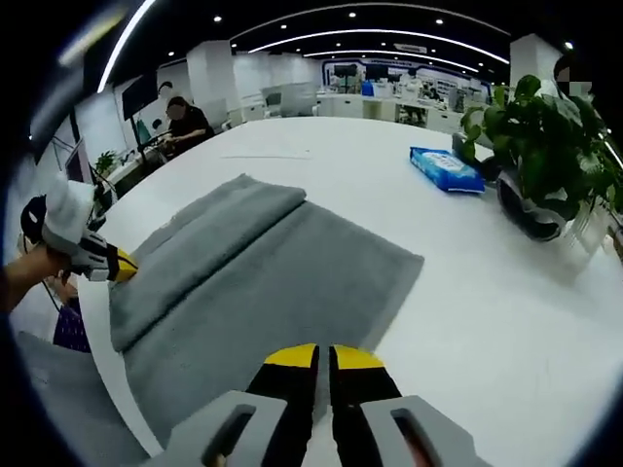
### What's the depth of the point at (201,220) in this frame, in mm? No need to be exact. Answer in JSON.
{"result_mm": 275}

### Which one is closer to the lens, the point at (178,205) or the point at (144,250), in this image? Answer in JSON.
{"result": "point at (144,250)"}

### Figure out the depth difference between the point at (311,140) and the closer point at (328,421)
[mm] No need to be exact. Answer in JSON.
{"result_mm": 439}

